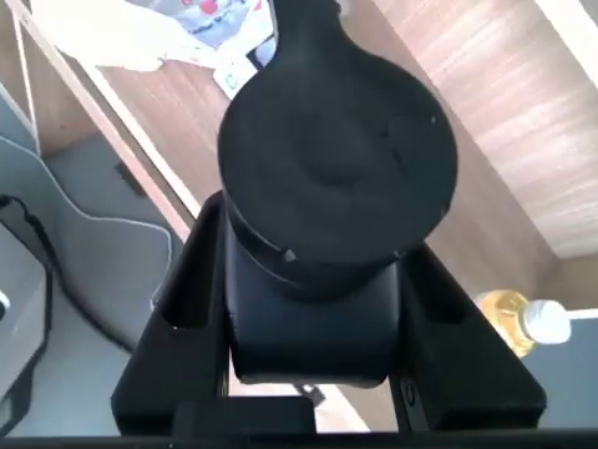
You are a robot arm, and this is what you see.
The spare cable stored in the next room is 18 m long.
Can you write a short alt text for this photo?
A view past a black gripper of a wood-grain surface with a white-capped container on the right and a plastic bag at the top.
what is distance between the point at (117, 245) and the point at (52, 246)
[cm] Number only.
15.6
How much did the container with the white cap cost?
Can't tell from the photo.
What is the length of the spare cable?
18 m
Distance of the point at (523, 317) relative to the point at (102, 44) in cm? Number only.
49.3
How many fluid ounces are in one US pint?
There are 16 US fluid ounces in one US pint.
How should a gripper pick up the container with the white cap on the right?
Grip it gently around its body rather than by the cap, and keep it steady while lifting.
The point at (100, 429): more than 200 cm from the lens or not? Write 1 for yes and 0 for no.
0
